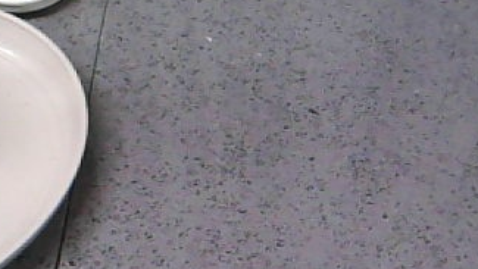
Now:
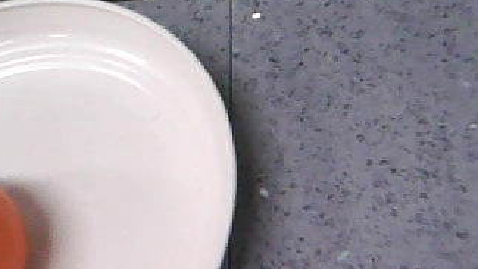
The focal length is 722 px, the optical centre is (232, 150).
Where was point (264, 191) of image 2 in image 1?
[103, 168]
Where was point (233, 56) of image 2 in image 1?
[95, 72]
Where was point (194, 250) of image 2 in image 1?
[42, 197]
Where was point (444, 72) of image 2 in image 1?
[250, 106]
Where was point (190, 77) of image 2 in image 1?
[60, 74]
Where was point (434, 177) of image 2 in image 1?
[231, 173]
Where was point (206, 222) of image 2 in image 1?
[55, 178]
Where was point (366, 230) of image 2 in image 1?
[177, 202]
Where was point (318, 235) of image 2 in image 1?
[140, 203]
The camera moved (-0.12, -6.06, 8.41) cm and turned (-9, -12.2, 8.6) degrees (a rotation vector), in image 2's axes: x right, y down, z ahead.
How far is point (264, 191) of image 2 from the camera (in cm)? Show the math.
Same point in image 1: (103, 168)
Lens distortion: small
Corrected for the turn = (103, 168) rotated by (9, 12.2, -8.6) degrees = (253, 62)
Parallax in y = 62 − 191 = -129 px
Pixels from centre = 62 − 150 = -88 px
Depth = (focal length × move down − pixels from centre × move ahead) ÷ parallax = (722 × (-6.06) − (-88) × 8.41) ÷ (-129) = (-4375.32 − (-740.08)) ÷ (-129) = -3635.24 ÷ (-129) = 28.2 cm
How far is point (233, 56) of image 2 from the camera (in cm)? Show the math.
Same point in image 1: (95, 72)
Lens distortion: small
Corrected for the turn = (95, 72) rotated by (9, 12.2, -8.6) degrees = (230, -33)
Parallax in y = -33 − 56 = -89 px
Pixels from centre = -33 − 150 = -183 px
Depth = (focal length × move down − pixels from centre × move ahead) ÷ parallax = (722 × (-6.06) − (-183) × 8.41) ÷ (-89) = (-4375.32 − (-1539.03)) ÷ (-89) = -2836.29 ÷ (-89) = 31.9 cm
